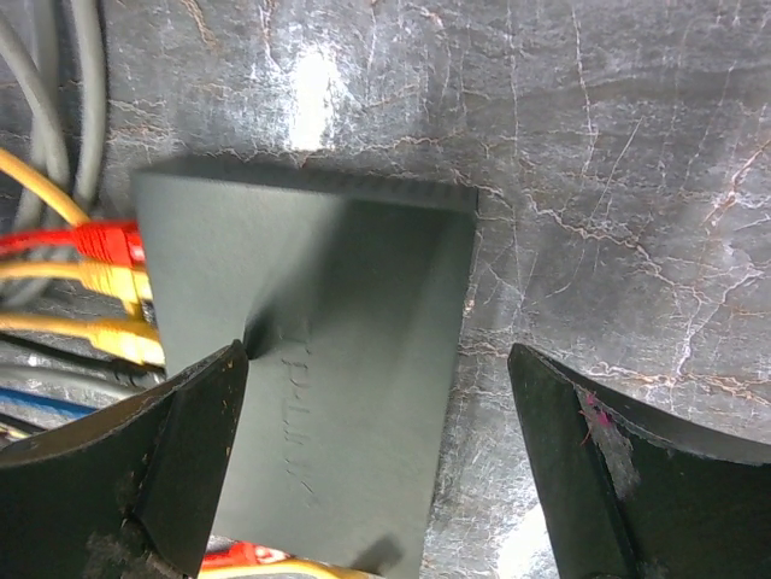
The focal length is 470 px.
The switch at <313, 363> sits 20mm from the gripper's fingertips.
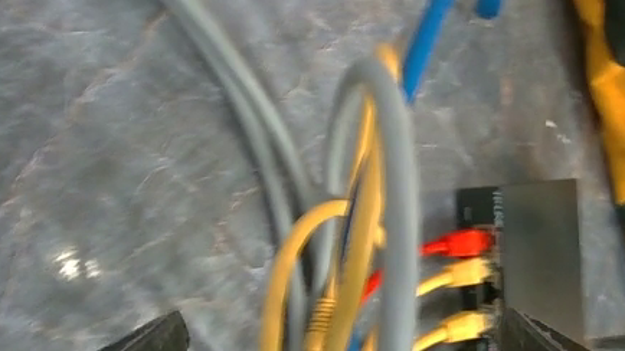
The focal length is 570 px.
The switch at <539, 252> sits 211mm from the gripper's fingertips.
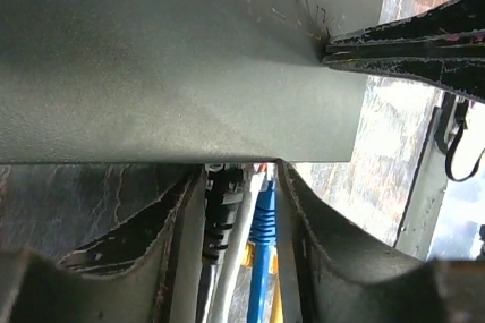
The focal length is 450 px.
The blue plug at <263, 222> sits 28mm from the gripper's fingertips.
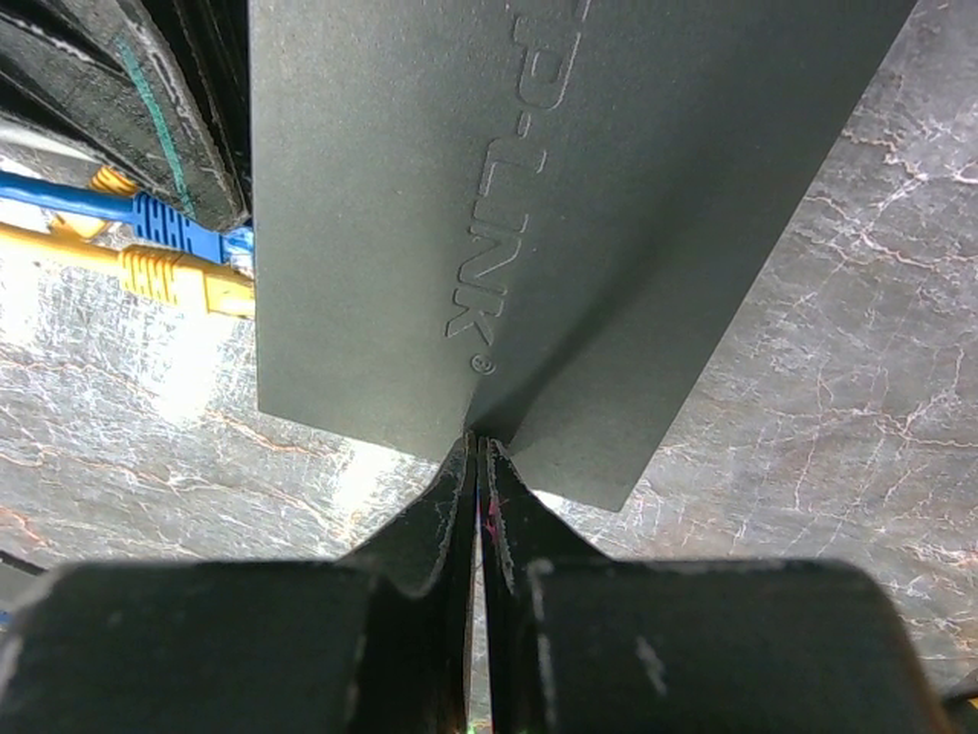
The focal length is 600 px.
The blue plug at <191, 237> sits 84mm from the gripper's fingertips.
